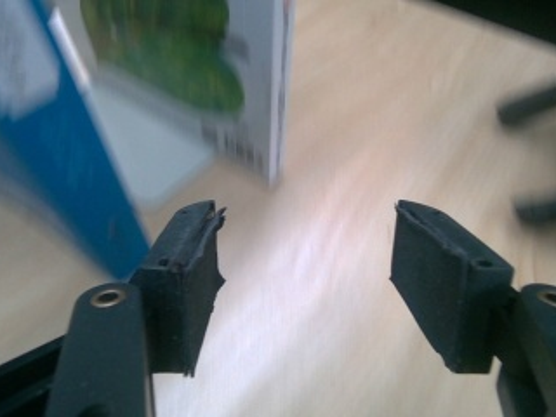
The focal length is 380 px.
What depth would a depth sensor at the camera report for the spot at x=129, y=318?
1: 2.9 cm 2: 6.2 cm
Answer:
2
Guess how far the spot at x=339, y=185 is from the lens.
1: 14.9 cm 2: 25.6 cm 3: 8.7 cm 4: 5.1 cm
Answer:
2
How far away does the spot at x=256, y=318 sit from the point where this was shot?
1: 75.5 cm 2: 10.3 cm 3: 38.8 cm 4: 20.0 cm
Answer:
4
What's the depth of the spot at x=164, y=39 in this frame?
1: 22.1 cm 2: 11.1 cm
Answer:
1
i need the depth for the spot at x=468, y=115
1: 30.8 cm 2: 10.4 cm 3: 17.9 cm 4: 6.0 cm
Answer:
1
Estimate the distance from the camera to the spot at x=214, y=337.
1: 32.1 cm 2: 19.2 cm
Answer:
2
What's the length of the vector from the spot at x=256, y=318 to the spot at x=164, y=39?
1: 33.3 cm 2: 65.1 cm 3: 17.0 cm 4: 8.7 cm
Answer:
3
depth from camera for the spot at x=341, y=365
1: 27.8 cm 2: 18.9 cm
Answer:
2
